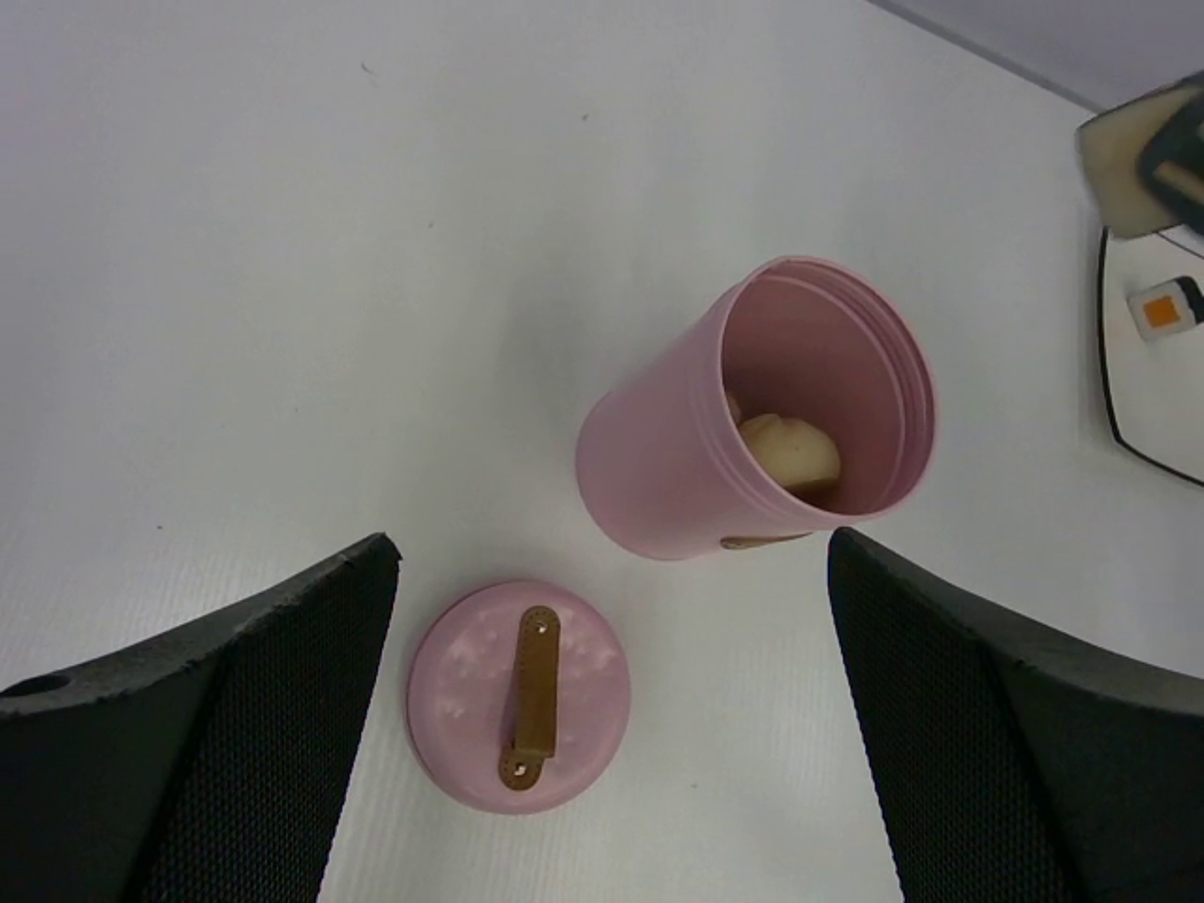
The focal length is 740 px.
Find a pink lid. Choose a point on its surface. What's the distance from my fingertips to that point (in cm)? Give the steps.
Where the fingertips would meet: at (604, 547), depth ~ 14.9 cm
Pink lid: at (461, 676), depth ~ 33.3 cm
Forward = object depth - fingertip depth = 33.3 - 14.9 = 18.4 cm
Right of the fingertips ~ -6.7 cm
Down from the fingertips ~ 8.2 cm
Total distance = sqrt(forward**2 + right**2 + down**2) = sqrt(18.4**2 + (-6.7)**2 + 8.2**2) = 21.2 cm
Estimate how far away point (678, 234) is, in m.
0.458
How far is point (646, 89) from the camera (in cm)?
47.5
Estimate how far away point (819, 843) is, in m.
0.402
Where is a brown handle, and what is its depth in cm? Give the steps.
Pixel: (537, 657)
Opposite edges: (522, 791), (549, 607)
Span in pixels = sqrt((549 - 522)**2 + (791 - 607)**2) = 186 px
Real span ~ 8.2 cm
Distance = focal length * real span / span in pixels = 740 * 8.2 / 186 = 32.6 cm
